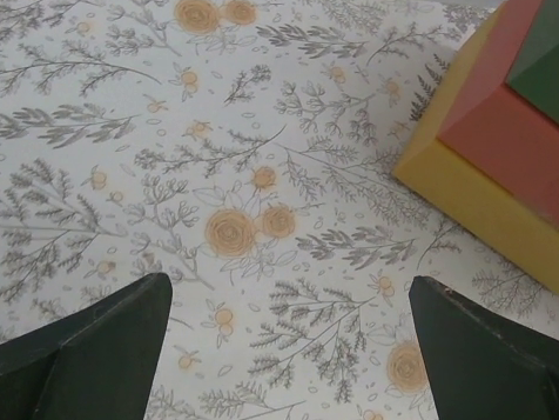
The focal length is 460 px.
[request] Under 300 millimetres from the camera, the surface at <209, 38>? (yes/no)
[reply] no
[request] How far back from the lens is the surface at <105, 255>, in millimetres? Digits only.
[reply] 338
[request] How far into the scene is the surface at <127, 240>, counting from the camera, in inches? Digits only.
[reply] 13.6
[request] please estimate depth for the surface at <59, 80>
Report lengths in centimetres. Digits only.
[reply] 37.0
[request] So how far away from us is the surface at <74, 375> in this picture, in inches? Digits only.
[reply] 3.4
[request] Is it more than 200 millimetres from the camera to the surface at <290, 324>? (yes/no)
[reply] yes
